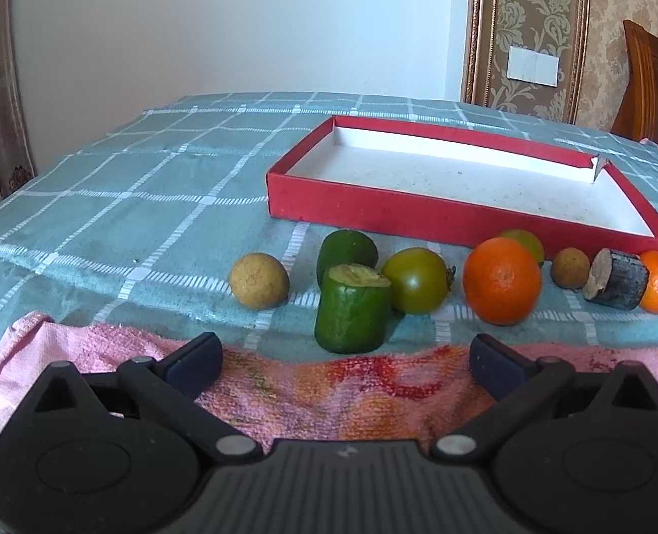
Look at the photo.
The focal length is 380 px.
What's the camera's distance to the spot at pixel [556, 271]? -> 20.4 centimetres
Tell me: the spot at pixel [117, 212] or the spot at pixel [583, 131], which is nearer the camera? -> the spot at pixel [117, 212]
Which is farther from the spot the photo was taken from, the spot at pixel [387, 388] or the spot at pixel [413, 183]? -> the spot at pixel [413, 183]
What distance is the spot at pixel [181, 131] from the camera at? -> 47.1 centimetres
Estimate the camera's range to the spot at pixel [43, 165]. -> 85.7 centimetres
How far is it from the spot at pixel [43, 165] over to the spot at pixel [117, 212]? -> 92.3 centimetres
